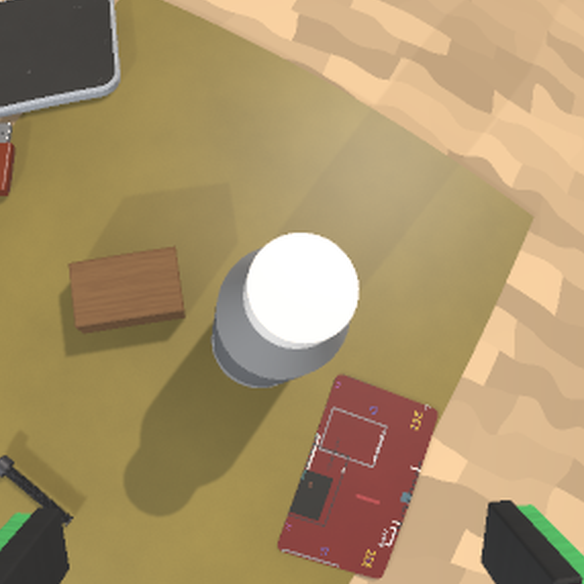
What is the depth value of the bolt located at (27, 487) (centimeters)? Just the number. 22.3
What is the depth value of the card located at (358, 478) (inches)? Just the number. 10.0
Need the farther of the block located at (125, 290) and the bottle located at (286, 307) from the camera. block
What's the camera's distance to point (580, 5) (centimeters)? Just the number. 34.8
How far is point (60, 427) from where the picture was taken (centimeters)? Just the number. 23.7
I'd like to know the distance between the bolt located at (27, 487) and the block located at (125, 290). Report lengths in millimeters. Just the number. 97
